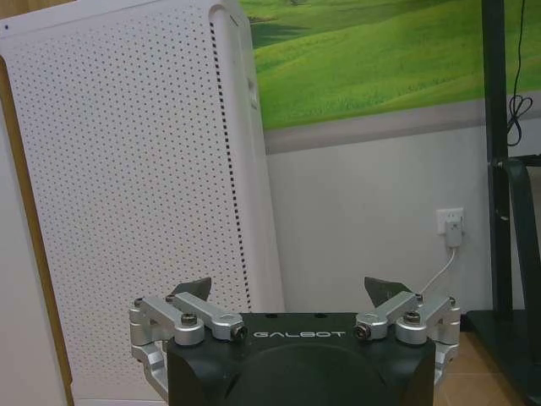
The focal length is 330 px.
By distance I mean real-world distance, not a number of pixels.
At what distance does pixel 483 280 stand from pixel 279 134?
0.854 m

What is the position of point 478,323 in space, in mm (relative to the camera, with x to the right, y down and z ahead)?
(646, 357, 1026)

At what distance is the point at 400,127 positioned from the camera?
109.1 cm

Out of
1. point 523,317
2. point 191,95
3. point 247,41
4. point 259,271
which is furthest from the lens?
point 523,317

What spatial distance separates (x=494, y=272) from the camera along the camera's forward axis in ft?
3.312

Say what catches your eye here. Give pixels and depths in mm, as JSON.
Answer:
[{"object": "tall white perforated appliance", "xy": [127, 204], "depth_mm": 772}, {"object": "wall socket", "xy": [444, 216], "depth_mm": 1101}]

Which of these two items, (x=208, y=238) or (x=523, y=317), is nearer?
(x=208, y=238)

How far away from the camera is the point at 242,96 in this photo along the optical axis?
2.503ft

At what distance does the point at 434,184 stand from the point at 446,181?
38 millimetres

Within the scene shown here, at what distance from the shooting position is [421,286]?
1157 mm

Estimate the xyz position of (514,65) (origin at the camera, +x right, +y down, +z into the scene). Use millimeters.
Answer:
(741, -434, 1004)

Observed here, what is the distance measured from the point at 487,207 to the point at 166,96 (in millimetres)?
1029

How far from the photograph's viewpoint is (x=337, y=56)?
109.3 centimetres

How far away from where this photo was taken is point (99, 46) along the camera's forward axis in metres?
0.727

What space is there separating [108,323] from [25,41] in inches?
27.19

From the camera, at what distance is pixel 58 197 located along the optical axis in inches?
31.68

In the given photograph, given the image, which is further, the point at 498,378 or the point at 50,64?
the point at 498,378

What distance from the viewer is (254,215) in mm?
764
